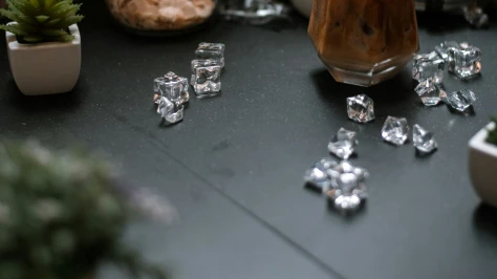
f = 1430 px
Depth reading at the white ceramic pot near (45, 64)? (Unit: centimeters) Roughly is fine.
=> 109 cm
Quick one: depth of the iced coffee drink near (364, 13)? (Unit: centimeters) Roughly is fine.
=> 109 cm
